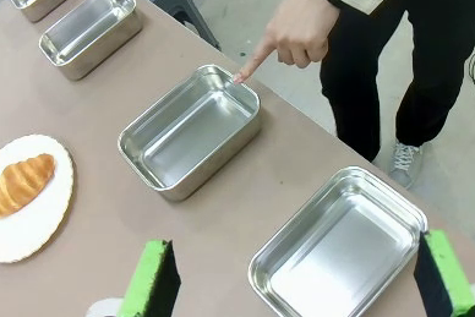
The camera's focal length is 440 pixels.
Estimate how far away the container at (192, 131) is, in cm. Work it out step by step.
True span ~ 19.1 cm
Edge pixels: (141, 176), (244, 85)
Apparent span = sqrt((244 - 141)**2 + (176 - 85)**2) = 137 px
Distance from the camera = focal length * true span / apparent span = 440 * 19.1 / 137 = 61.3 cm
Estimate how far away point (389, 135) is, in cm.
158.7
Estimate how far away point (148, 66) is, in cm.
72.3
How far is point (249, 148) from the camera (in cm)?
60.3
